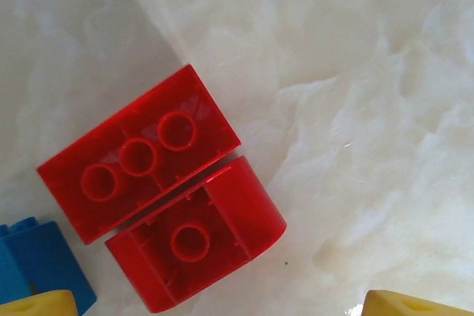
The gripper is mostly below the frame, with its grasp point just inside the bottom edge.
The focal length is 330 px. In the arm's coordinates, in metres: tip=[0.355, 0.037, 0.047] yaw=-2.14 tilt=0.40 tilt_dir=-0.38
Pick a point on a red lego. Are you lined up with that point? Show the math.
Red lego: at (210, 230)
Going straight down, the gripper lands at: (223, 286)
Gap right in the image ≈ -0.005 m
Gap up in the image ≈ 0.018 m
Image right, in the arm's axes = (cos(yaw), sin(yaw)) = (cos(-2.14), sin(-2.14)) = (-0.539, -0.842)
Image up, in the arm's axes = (-sin(yaw), cos(yaw)) = (0.842, -0.539)
Move = gap right × image right + gap up × image up = -0.005 × (-0.539, -0.842) + 0.018 × (0.842, -0.539) = (0.018, -0.005) m
Goal = tip + move = (0.355, 0.037) + (0.018, -0.005) = (0.373, 0.032) m
Length of the move = √(0.018² + (-0.005)²) = 0.019 m
Lined up (within 0.02 m)? 0.019 < 0.02, so yes
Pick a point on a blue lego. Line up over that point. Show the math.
Blue lego: at (21, 260)
Going straight down, the gripper lands at: (223, 286)
Gap right in the image ≈ -0.067 m
Gap up in the image ≈ 0.010 m
Image right, in the arm's axes = (cos(yaw), sin(yaw)) = (cos(-2.14), sin(-2.14)) = (-0.539, -0.842)
Image up, in the arm's axes = (-sin(yaw), cos(yaw)) = (0.842, -0.539)
Move = gap right × image right + gap up × image up = -0.067 × (-0.539, -0.842) + 0.010 × (0.842, -0.539) = (0.045, 0.051) m
Goal = tip + move = (0.355, 0.037) + (0.045, 0.051) = (0.400, 0.088) m
Length of the move = √(0.045² + 0.051²) = 0.068 m
Lined up before moving (within 0.02 m)? 0.068 ≥ 0.02, so no
